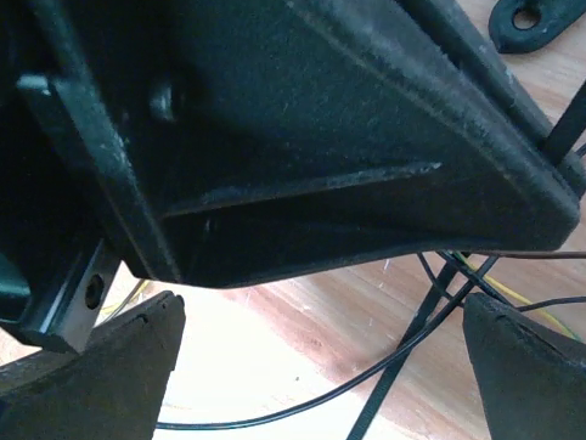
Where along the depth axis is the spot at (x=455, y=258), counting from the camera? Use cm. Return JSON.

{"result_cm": 16.4}

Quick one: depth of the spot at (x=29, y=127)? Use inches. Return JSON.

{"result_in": 2.5}

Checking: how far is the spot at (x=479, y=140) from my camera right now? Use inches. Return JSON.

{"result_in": 2.8}

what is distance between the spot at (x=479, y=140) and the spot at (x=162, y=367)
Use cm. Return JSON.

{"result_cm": 10.6}

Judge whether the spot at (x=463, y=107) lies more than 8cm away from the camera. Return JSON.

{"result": false}

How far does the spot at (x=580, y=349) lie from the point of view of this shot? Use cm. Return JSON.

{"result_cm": 9.2}

